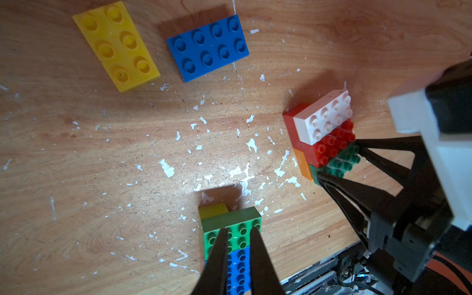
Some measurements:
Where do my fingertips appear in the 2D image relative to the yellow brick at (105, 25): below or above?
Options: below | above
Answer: below
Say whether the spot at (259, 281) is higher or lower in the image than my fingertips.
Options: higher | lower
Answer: lower
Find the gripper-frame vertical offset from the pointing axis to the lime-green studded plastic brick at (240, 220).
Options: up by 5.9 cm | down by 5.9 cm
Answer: down by 5.9 cm
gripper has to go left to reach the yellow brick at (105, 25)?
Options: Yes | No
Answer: Yes
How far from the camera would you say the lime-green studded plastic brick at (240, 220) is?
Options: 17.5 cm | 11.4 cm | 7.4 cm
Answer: 17.5 cm
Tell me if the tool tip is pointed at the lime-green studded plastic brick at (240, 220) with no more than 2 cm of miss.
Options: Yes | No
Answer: No
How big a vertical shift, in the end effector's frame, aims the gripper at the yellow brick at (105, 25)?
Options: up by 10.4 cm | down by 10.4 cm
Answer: up by 10.4 cm
